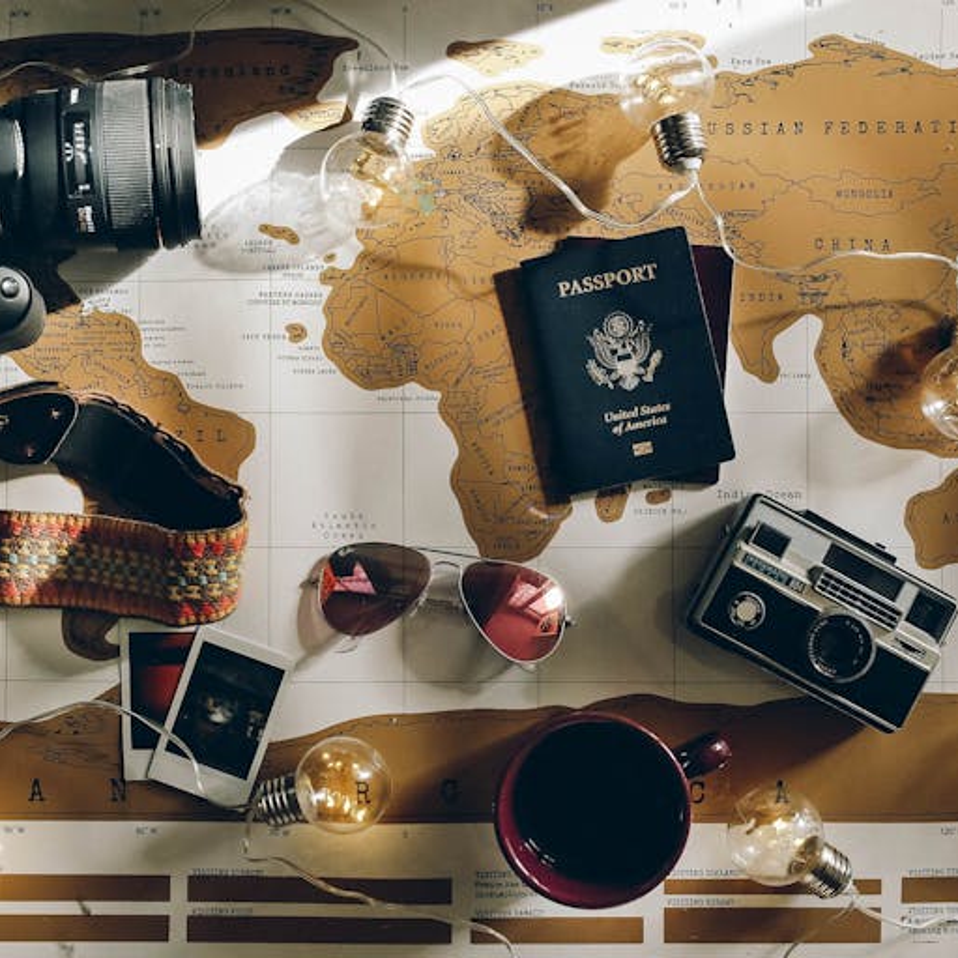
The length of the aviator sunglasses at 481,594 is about 13.4 centimetres.
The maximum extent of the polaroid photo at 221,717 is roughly 8.5 centimetres.
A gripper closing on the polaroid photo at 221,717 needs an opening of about 5.3 centimetres.
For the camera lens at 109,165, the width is 8.3 centimetres.
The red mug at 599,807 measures 9.8 centimetres across.
